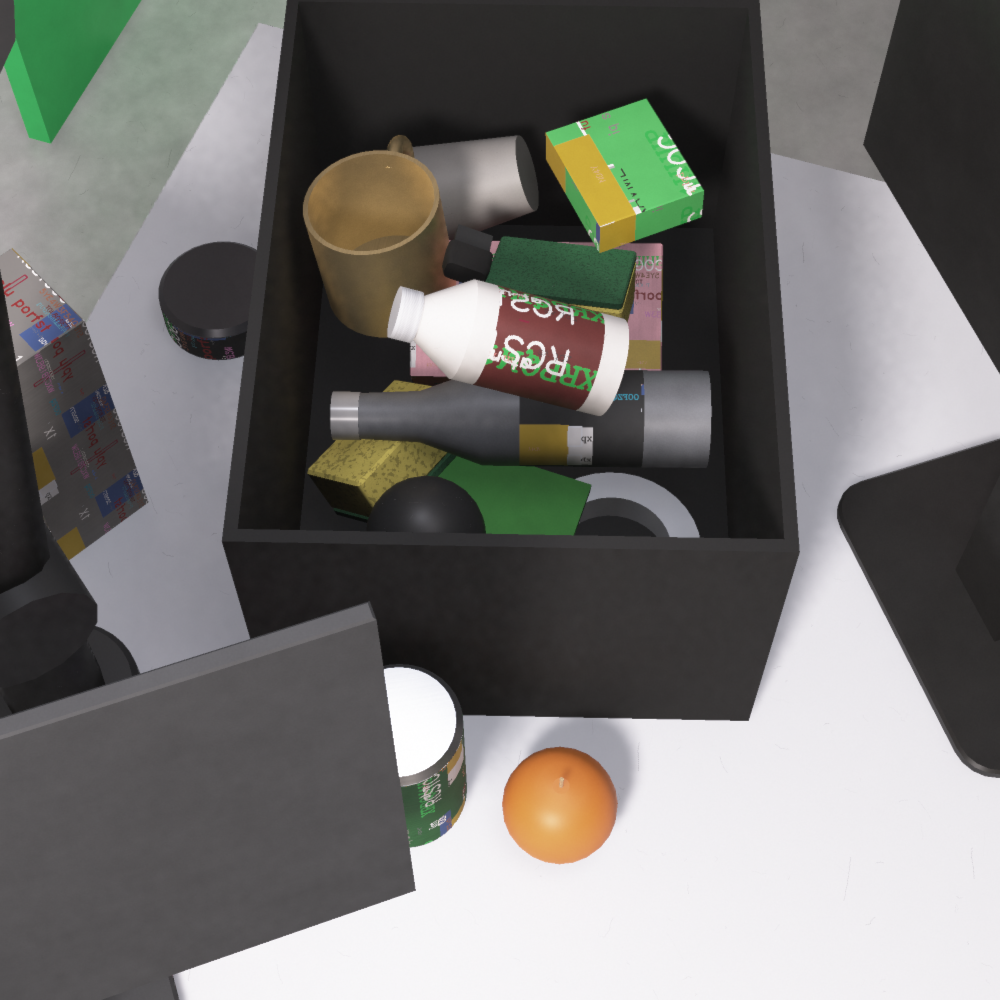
the box seen at x=624, y=175 camera distance (meters) = 1.086
the mug seen at x=376, y=219 distance to camera (meters) = 1.131
the can seen at x=209, y=299 z-depth (meters) = 1.210
depth order the spot at pixel x=295, y=557 vs the spot at pixel x=673, y=356 - farther = spot at pixel x=673, y=356
sensor-to-spot at pixel x=557, y=196 distance (meters) = 1.255
the spot at pixel x=679, y=559 depth from viewpoint (meters) = 0.906
distance camera to the spot at pixel x=395, y=377 (meters) = 1.215
the spot at pixel x=167, y=983 range from camera (meters) = 0.994
